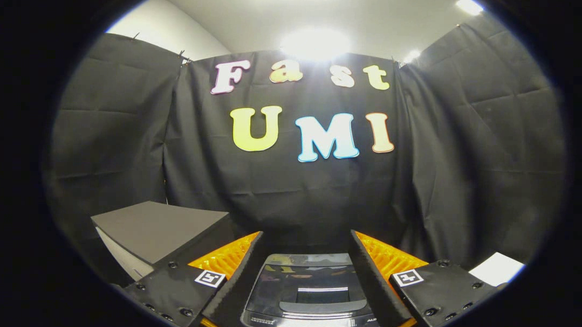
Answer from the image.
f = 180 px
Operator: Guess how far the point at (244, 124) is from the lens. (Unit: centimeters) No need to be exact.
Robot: 108 cm.
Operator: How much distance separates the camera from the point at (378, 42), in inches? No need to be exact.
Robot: 72 in.
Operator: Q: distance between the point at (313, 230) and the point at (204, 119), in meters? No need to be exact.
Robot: 1.05 m.
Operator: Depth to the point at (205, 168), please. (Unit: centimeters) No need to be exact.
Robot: 103 cm.
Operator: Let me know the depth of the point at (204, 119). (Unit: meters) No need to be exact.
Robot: 1.03 m.
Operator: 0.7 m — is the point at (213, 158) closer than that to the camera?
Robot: No.
